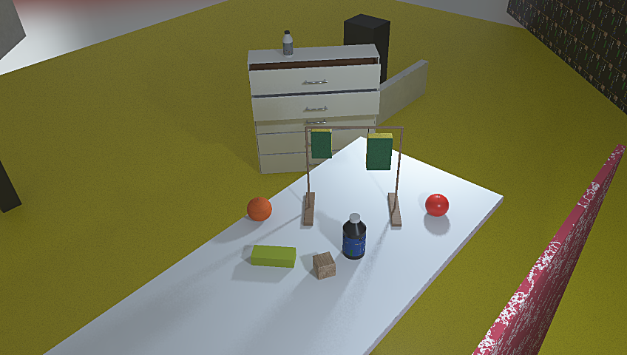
[request] Can you tell how far the surface at [406, 217] is from the camera? I need it in m. Reply in plain English.
[reply] The scene depth at the surface at [406, 217] is 1.56 m.
[request] The sponge at [378, 151] is how far from the camera? I need it in m. Reply in plain English.
[reply] The distance between the lens and the sponge at [378, 151] is 1.42 m.
[request] how far away is the bottle at [353, 237] from the camera in this shot
I need it in m. Reply in plain English.
[reply] Looking through the camera, the bottle at [353, 237] is about 1.37 m away.
